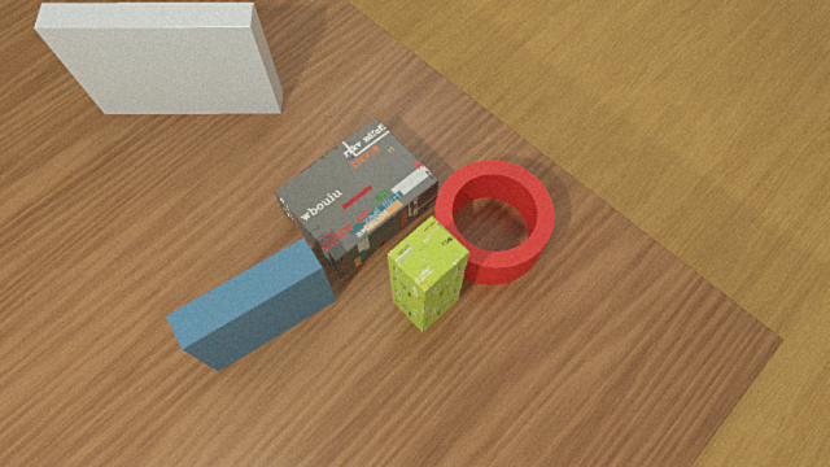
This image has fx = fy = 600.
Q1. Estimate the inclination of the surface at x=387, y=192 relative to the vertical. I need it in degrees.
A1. 90°

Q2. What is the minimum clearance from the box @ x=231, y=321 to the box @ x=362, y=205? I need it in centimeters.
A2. 1.2 centimeters

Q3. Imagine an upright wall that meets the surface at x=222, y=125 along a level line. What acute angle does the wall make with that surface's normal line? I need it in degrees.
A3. 0°

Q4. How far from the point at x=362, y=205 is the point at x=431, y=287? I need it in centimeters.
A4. 13.5 centimeters

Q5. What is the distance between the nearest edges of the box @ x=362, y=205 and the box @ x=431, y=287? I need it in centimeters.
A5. 4.7 centimeters

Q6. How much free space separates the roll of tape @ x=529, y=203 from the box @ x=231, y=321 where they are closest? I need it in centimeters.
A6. 10.5 centimeters

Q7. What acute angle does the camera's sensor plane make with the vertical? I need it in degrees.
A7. 67°

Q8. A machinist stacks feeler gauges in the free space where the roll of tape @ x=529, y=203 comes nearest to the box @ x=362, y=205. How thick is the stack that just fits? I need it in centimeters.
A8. 0.6 centimeters

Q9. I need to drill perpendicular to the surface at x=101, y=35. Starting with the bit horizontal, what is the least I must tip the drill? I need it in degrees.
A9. 0°

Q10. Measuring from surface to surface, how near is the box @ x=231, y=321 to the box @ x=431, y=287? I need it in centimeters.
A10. 5.2 centimeters

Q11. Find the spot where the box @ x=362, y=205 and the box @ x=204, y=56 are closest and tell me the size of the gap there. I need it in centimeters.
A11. 9.5 centimeters

